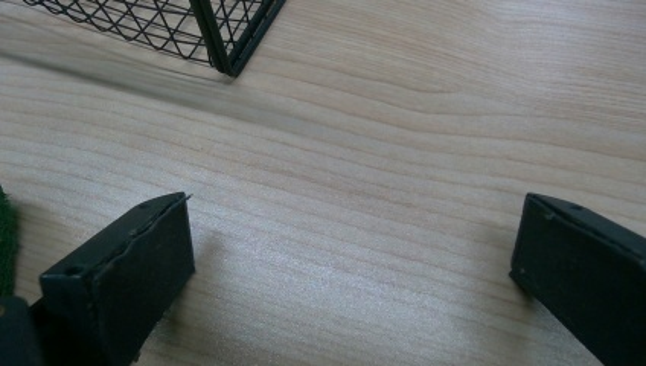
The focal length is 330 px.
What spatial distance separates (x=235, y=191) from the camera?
4.22 inches

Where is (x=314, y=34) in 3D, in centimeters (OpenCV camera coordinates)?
(-0.3, -6.3, 13.8)

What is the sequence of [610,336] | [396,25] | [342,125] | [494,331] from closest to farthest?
[610,336]
[494,331]
[342,125]
[396,25]

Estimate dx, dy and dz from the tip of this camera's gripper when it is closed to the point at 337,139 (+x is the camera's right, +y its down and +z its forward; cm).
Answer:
(-0.4, -2.4, 0.3)

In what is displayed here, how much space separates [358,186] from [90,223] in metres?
0.09

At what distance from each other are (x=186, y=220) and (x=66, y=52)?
11.0 cm

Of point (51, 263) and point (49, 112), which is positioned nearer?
point (51, 263)

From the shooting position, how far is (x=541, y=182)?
0.11 metres

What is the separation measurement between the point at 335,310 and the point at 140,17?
0.15m

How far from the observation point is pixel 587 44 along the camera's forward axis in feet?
0.44

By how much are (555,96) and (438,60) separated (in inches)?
1.79

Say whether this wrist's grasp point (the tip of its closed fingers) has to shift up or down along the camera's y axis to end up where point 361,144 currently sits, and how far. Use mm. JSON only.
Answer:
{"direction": "up", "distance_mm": 22}

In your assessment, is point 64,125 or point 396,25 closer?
point 64,125

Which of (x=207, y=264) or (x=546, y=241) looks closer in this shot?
(x=546, y=241)

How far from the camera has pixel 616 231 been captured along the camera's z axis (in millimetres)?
64

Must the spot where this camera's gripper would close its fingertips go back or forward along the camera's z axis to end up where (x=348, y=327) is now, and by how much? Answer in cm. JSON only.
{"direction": "back", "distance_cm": 2.3}

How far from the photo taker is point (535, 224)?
0.08 m

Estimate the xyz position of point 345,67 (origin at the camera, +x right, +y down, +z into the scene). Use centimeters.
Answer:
(0.9, -4.6, 13.0)

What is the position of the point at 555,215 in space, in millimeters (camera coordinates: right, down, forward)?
(51, 7, 71)

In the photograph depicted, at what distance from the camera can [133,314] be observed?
63mm

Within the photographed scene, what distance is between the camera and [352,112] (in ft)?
0.40

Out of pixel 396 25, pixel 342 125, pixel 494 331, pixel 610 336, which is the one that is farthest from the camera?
pixel 396 25

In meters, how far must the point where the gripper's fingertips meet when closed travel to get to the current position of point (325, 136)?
0.03

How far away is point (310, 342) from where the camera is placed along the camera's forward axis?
88mm

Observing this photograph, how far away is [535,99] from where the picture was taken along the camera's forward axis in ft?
0.40

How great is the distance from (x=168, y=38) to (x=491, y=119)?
13.0 cm

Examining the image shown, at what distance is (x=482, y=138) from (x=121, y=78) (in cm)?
13.8
